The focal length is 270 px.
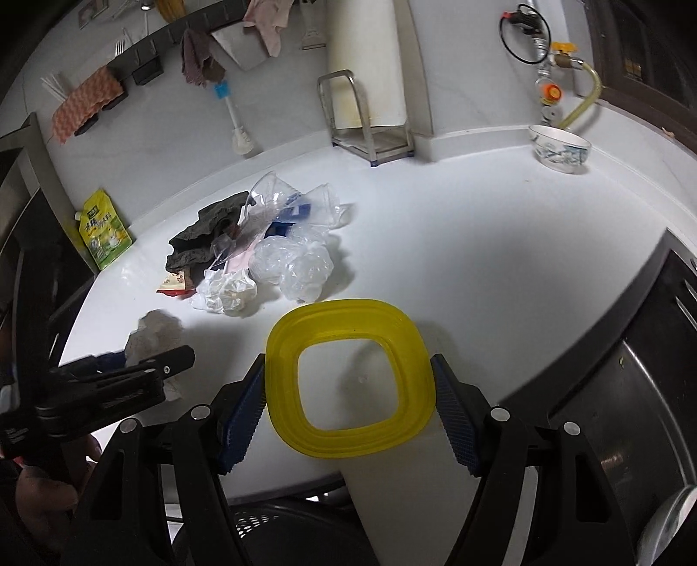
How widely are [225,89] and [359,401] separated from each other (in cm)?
57.9

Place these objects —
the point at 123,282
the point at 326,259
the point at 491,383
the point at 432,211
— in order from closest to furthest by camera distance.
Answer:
the point at 491,383
the point at 326,259
the point at 432,211
the point at 123,282

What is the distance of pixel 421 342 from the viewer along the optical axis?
0.393 ft

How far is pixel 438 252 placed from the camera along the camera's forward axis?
0.225 m

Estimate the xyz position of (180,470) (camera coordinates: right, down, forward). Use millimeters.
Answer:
(-43, 44, 47)

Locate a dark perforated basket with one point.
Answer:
(262, 523)

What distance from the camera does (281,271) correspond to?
8.26 inches

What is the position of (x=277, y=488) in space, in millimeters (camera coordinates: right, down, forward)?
(-42, 110, 121)

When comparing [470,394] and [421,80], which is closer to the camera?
[470,394]

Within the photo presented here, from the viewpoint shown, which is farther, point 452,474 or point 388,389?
point 388,389

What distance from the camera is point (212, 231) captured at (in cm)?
23.3

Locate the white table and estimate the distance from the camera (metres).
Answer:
(501, 270), 0.195 metres

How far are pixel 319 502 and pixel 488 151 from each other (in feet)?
1.714

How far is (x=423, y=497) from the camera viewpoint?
0.105 meters

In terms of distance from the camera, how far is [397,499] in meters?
0.108

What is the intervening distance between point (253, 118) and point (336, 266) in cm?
44.9

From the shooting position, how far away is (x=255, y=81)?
0.388m

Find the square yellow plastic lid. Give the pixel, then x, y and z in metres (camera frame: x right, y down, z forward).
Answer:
[351, 379], at (0.001, 0.051, 0.162)

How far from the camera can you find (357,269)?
0.231 m

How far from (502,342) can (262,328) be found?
17.9 centimetres
